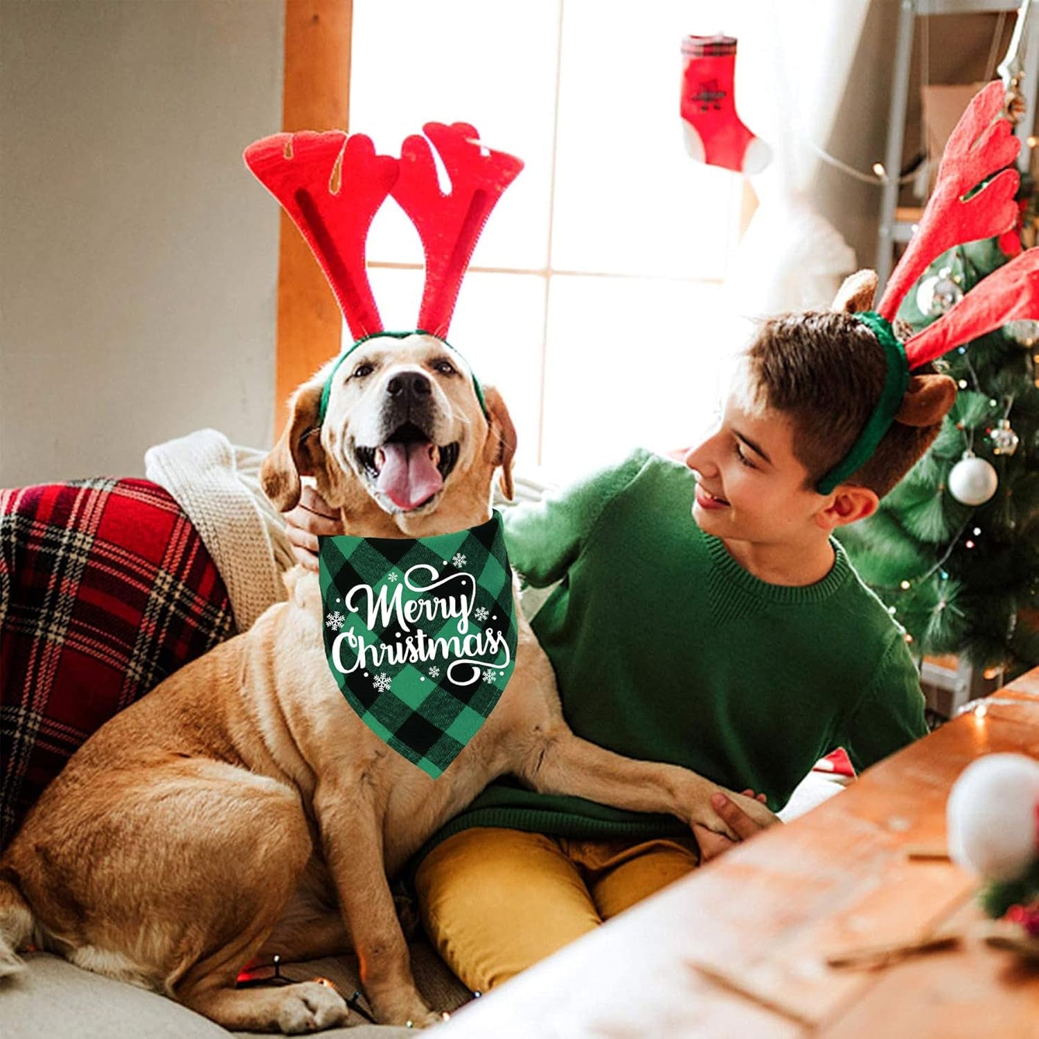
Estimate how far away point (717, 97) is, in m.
2.779
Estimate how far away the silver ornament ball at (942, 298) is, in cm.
237.9
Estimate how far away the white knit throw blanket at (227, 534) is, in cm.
168.9
